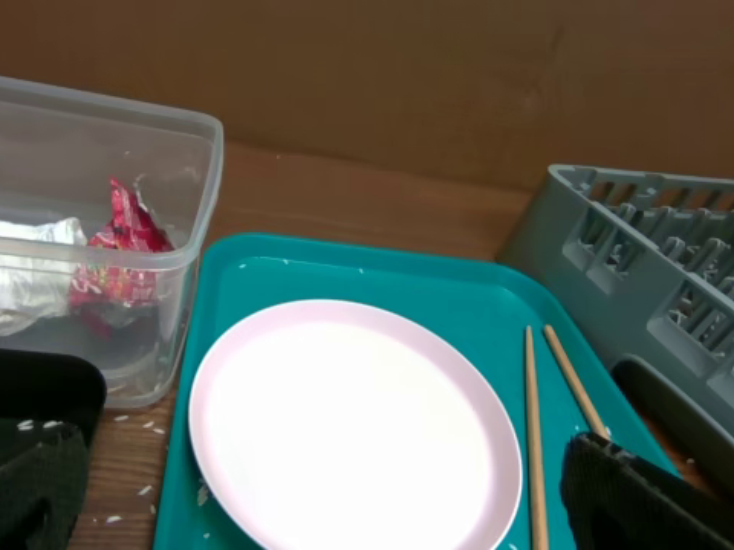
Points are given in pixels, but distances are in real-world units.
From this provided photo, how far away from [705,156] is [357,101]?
0.478 metres

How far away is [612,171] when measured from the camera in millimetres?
504

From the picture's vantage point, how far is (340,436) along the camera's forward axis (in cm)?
28.2

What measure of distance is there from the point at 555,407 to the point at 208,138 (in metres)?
0.309

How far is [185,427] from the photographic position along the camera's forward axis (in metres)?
0.255

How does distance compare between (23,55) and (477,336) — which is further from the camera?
(23,55)

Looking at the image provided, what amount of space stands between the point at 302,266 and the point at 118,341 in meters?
0.190

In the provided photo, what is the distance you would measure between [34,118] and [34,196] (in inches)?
2.59

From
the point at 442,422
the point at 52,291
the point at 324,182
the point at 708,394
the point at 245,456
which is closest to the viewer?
the point at 52,291

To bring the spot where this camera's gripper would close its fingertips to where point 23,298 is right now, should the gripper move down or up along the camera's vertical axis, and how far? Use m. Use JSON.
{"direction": "up", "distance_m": 0.023}

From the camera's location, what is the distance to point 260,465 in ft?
0.831

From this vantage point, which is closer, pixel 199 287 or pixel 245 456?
pixel 245 456

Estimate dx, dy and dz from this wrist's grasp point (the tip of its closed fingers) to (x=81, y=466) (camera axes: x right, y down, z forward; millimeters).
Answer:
(-46, 2, -5)

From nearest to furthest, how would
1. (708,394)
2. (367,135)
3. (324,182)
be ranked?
(708,394)
(324,182)
(367,135)

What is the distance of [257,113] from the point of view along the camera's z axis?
0.572m

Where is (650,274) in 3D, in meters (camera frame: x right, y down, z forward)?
(0.206, 0.000, 0.378)

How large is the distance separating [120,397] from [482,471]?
20.5cm

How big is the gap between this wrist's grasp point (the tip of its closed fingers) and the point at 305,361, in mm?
227

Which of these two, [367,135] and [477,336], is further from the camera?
[367,135]

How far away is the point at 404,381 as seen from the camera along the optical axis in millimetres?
329

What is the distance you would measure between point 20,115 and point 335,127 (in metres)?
0.345

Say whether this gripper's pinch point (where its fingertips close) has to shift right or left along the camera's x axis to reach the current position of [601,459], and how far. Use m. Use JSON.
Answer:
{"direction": "right", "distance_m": 0.048}

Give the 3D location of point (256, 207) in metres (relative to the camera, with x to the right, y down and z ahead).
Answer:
(-0.108, -0.066, 0.476)

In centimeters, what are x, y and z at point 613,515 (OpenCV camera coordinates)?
(4.0, 3.9, 8.3)

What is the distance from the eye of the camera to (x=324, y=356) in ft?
1.068

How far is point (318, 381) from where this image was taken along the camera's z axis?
0.310m

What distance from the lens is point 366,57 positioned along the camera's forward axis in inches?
21.79
